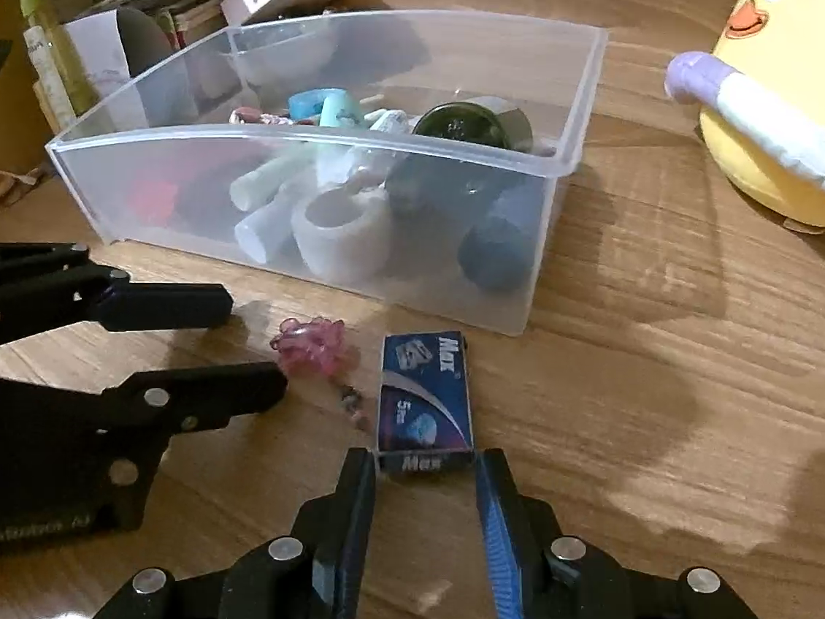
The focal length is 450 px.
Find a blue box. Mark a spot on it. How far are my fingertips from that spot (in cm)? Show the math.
Where the fingertips would meet: pixel (424, 477), depth ≈ 12.9 cm
Blue box: pixel (423, 407), depth ≈ 13.3 cm
Forward = object depth - fingertip depth = 13.3 - 12.9 = 0.4 cm
Right of the fingertips ≈ 0.0 cm
Down from the fingertips ≈ -2.0 cm
Total distance = √(forward² + right² + down²) = √(0.4² + 0.0² + (-2.0)²) = 2.0 cm
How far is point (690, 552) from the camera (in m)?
0.106
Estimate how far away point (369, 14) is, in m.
0.207
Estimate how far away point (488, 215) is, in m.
0.117
